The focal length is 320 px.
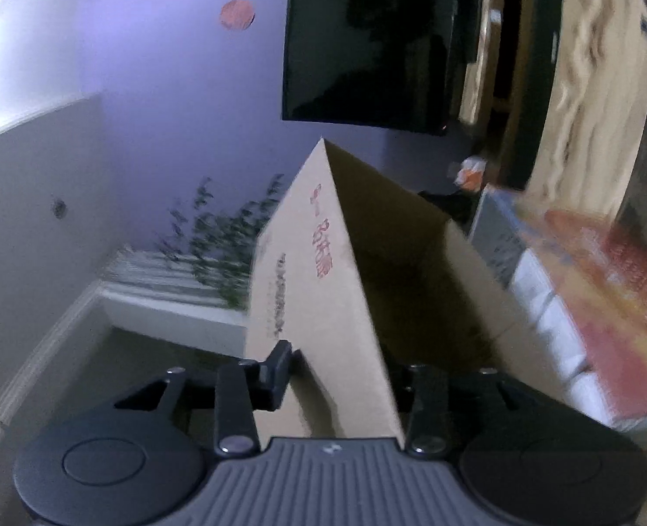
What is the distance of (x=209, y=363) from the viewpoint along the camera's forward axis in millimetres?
2930

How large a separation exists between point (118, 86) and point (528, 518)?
7.508 feet

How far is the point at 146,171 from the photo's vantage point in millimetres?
1806

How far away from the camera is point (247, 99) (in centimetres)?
142.9

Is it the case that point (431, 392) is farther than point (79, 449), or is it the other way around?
point (431, 392)

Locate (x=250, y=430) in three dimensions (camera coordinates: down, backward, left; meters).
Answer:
(0.034, -0.060, 0.015)

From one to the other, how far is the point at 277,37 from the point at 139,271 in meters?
1.767

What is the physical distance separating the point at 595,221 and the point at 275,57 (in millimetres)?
1460

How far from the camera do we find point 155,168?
177.4cm

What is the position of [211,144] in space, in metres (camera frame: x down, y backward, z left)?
(-0.639, -1.603, 0.606)

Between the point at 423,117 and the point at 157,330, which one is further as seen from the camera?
the point at 157,330

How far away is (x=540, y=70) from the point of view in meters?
0.768

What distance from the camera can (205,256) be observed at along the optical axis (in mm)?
1682

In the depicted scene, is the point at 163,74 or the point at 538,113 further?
the point at 163,74

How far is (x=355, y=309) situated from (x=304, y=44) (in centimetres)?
121.9

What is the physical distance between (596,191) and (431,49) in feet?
3.067

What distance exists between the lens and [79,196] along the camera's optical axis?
1698mm

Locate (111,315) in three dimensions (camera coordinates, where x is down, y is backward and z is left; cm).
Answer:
(38.2, -206.0, 160.6)

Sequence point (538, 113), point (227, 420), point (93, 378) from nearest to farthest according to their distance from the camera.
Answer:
1. point (227, 420)
2. point (538, 113)
3. point (93, 378)

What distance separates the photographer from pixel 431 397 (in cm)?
7.3

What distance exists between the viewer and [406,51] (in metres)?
0.998

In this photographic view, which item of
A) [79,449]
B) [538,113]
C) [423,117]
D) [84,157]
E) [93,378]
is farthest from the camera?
[93,378]

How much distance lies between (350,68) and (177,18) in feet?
3.532
